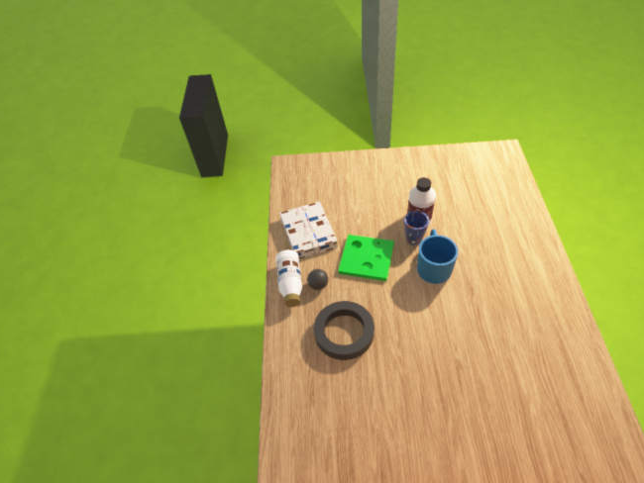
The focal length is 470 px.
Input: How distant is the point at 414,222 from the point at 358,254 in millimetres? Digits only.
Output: 142
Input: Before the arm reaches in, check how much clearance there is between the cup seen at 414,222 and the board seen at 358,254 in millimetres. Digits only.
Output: 27
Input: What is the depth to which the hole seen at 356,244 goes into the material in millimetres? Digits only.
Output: 9
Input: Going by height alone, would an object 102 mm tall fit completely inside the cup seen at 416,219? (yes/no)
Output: No
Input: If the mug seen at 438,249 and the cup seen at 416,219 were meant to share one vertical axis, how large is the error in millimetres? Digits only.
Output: 90
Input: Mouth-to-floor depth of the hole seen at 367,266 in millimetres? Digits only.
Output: 7
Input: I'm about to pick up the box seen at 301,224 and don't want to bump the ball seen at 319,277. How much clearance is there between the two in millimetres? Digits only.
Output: 58
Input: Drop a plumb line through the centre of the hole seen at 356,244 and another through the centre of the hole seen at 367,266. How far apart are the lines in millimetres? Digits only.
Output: 62
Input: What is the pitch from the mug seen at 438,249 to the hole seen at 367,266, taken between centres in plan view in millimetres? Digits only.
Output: 139
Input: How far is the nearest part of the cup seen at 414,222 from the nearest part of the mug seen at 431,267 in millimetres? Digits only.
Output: 9
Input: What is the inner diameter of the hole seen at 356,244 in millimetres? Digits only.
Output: 23
